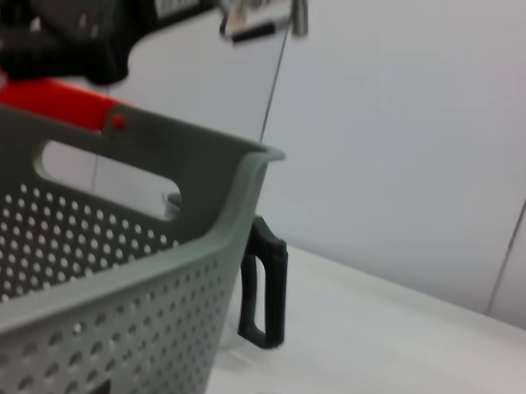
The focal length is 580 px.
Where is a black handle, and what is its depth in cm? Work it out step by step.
Position in the image: (265, 246)
Endpoints: (260, 347), (266, 224)
Apparent size = √((266 − 260)² + (347 − 224)²) = 123 px
True size ≈ 10.5 cm
Distance = focal length × true size / apparent size = 580 × 10.5 / 123 = 49.5 cm
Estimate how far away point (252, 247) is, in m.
0.477
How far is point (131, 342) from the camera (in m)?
0.211
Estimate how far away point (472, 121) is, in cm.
80.6
